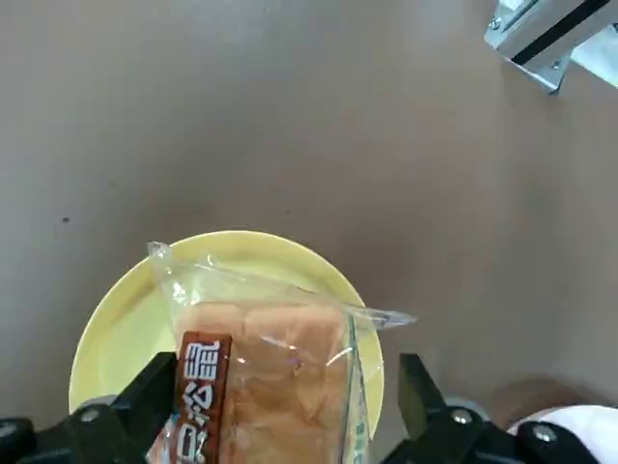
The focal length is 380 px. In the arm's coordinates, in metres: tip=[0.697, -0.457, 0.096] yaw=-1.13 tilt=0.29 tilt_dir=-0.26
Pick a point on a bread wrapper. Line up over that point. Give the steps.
Bread wrapper: pixel (266, 320)
Where the gripper would land: (290, 358)
Gap right in the picture ~ -0.011 m
Gap up in the picture ~ 0.017 m
Picture right, in the arm's axes = (cos(yaw), sin(yaw)) = (cos(-1.13), sin(-1.13)) = (0.427, -0.904)
Picture up, in the arm's axes = (-sin(yaw), cos(yaw)) = (0.904, 0.427)
Move = gap right * picture right + gap up * picture up = -0.011 * (0.427, -0.904) + 0.017 * (0.904, 0.427) = (0.011, 0.017) m
New position = tip + move = (0.697, -0.457) + (0.011, 0.017) = (0.708, -0.440) m
Distance to move = sqrt(0.011**2 + 0.017**2) = 0.02025 m
Lined up before moving (within 0.02 m)? 0.02025 >= 0.02, so no
